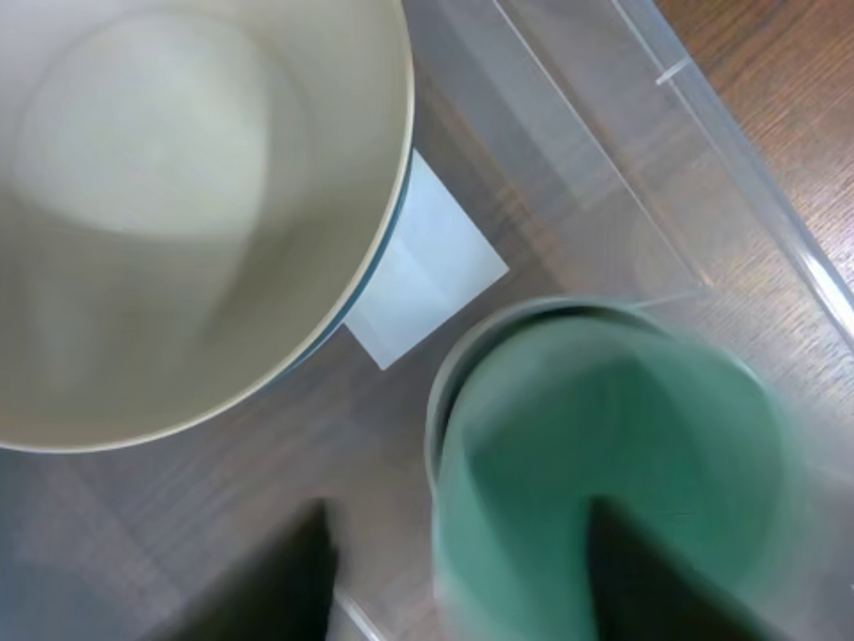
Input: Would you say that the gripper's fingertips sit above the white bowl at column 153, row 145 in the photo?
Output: no
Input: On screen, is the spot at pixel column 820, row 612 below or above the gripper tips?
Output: below
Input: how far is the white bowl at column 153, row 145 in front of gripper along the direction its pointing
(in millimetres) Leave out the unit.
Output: 157
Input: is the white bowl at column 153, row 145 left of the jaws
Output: yes
